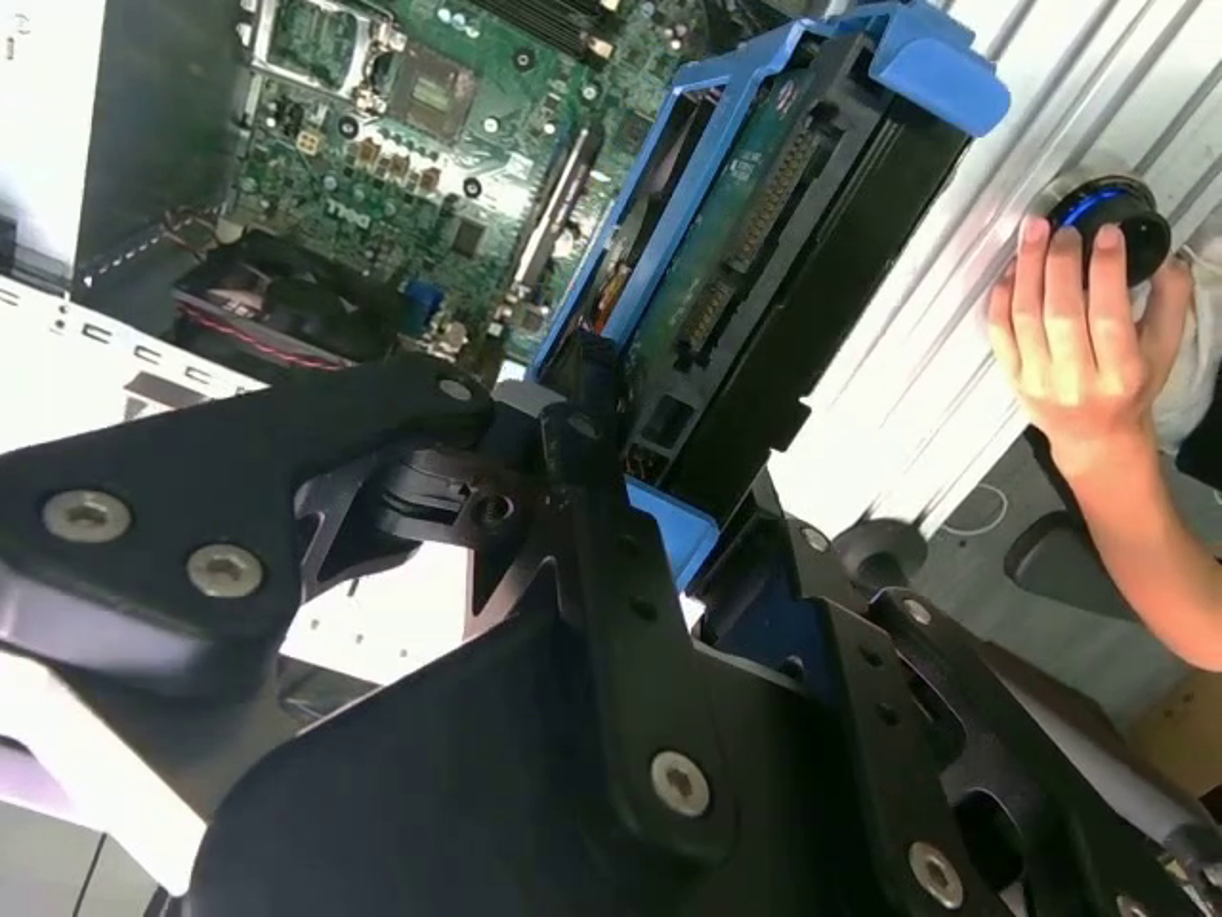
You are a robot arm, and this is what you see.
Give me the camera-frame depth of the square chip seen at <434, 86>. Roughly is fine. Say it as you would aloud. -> forty-one centimetres
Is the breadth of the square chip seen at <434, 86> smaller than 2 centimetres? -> no
